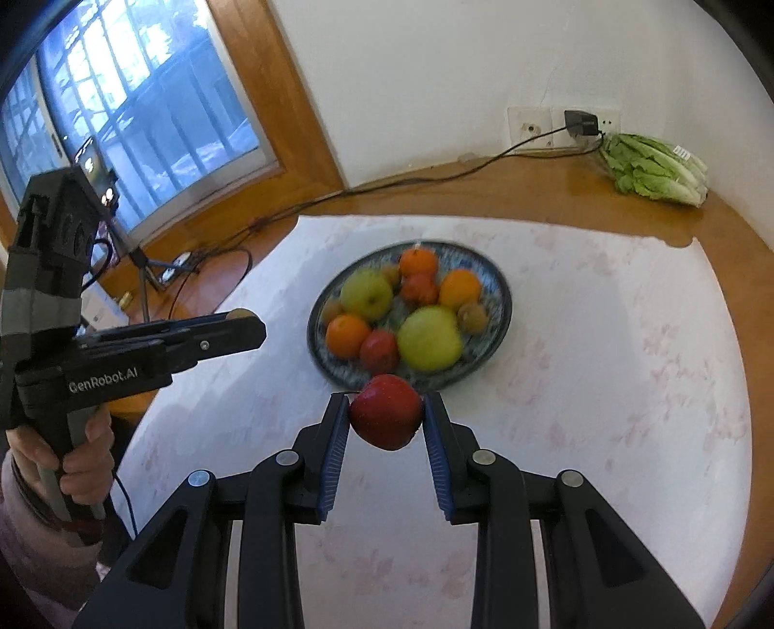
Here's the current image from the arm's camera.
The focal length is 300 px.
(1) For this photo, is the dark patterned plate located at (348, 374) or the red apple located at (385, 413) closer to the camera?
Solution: the red apple
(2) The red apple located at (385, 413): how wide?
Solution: 2.7 centimeters
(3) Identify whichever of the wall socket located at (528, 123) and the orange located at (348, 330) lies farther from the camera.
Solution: the wall socket
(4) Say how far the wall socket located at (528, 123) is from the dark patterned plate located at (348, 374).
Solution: 53.3 centimeters
